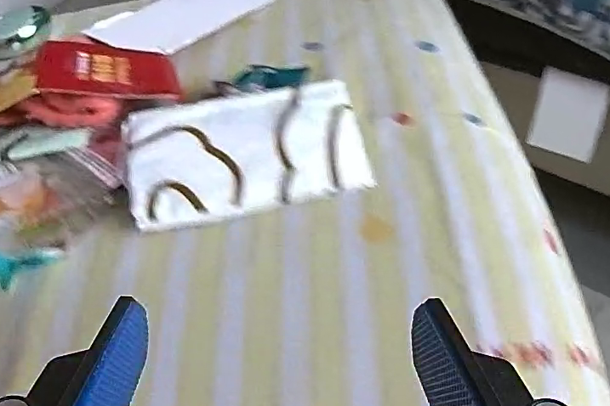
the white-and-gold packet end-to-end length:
120 mm
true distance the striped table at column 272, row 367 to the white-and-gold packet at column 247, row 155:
104 mm
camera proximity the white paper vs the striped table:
The striped table
